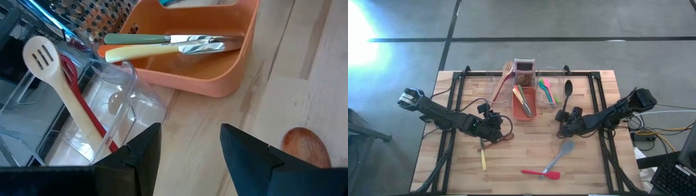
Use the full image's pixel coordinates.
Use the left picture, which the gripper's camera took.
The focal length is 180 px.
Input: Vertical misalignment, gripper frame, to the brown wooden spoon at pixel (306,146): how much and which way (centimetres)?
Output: Down: 5.6 centimeters
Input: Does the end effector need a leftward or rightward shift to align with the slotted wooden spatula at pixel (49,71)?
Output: Left
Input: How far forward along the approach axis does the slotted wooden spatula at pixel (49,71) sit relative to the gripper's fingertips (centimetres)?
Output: 20.3 centimeters
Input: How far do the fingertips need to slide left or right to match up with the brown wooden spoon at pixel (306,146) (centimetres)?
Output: Right: 13.1 centimeters
